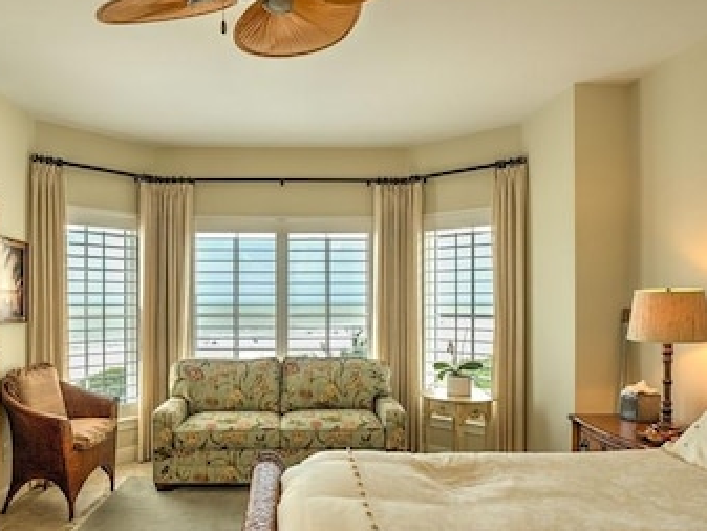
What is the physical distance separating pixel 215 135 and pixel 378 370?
251cm

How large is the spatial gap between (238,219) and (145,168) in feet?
3.19

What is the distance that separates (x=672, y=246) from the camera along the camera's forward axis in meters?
3.64

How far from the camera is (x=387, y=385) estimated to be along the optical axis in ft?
15.7

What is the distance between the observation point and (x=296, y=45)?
7.61 ft

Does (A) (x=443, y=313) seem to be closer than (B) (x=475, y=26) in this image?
No

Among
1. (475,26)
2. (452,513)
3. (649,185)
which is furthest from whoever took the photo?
(649,185)

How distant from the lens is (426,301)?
17.4 feet

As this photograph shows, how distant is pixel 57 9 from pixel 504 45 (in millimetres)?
2414

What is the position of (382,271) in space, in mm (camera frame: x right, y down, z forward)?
(250, 71, 5276)

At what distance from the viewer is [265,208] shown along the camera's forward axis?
5.35 meters

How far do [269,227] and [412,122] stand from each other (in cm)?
163

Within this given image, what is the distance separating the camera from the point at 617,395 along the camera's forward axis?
4016 millimetres

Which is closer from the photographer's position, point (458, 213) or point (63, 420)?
point (63, 420)

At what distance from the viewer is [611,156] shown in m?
4.09

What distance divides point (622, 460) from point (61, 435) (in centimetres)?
317

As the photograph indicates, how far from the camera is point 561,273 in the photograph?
423 centimetres

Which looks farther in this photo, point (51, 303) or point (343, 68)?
point (51, 303)

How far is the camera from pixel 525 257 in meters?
4.75

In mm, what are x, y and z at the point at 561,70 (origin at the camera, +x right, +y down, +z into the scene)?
(1305, -1235, 3790)

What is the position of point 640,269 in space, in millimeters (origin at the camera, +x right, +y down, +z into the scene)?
(1903, 40, 3955)

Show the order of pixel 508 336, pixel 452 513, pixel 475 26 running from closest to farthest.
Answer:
1. pixel 452 513
2. pixel 475 26
3. pixel 508 336

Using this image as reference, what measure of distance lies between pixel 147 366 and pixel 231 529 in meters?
2.03
